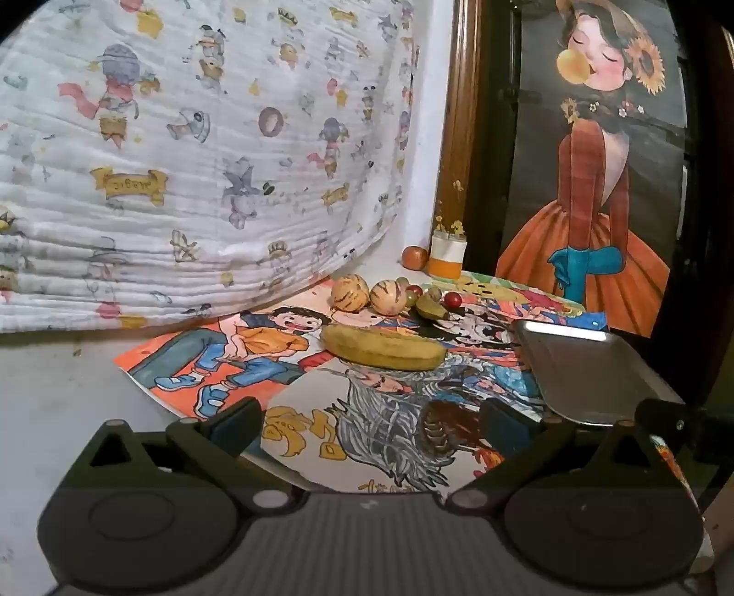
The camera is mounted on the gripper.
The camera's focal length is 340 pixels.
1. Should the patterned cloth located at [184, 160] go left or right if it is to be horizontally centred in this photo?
Right.
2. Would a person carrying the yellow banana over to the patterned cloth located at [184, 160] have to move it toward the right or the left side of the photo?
Left.
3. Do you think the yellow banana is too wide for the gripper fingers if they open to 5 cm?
No.
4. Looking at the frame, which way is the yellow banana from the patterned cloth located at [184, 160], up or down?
Down.
